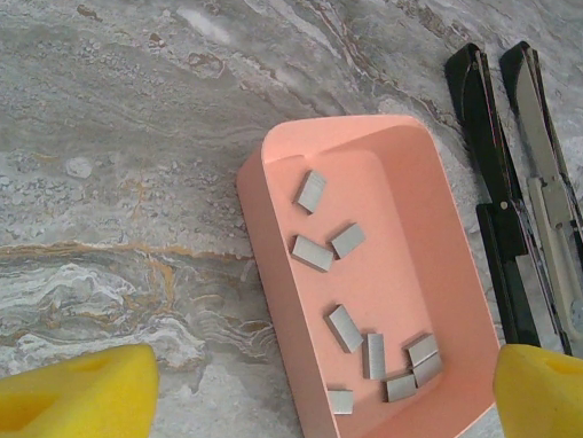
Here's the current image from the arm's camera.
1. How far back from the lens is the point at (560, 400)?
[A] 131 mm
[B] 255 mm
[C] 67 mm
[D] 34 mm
[C] 67 mm
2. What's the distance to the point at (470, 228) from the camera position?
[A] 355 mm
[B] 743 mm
[A] 355 mm
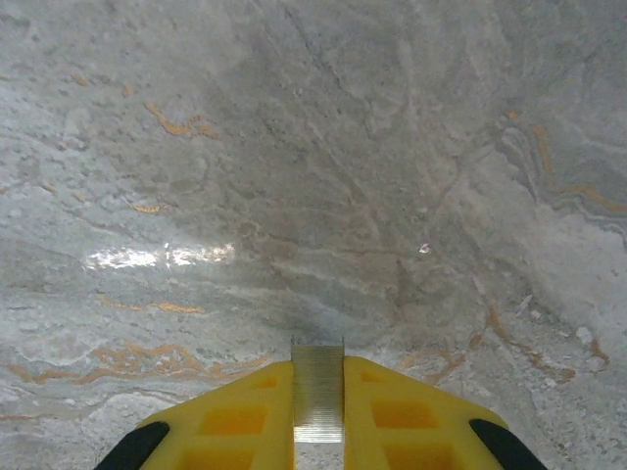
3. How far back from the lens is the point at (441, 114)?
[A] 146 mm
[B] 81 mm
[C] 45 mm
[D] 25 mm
[B] 81 mm
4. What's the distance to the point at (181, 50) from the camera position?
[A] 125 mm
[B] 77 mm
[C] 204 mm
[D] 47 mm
[B] 77 mm
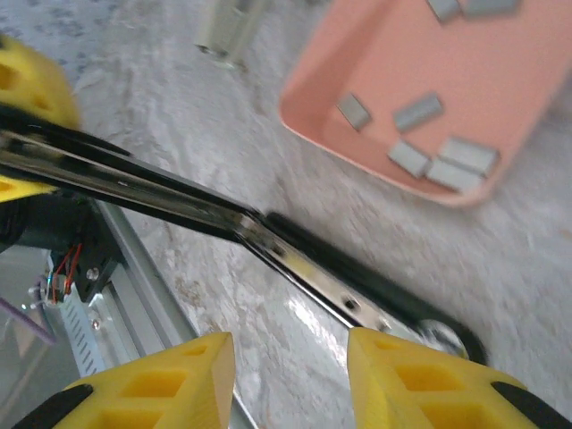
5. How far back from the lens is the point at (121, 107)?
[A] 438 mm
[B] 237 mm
[A] 438 mm
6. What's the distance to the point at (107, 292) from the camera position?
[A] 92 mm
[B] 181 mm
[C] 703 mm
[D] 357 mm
[D] 357 mm
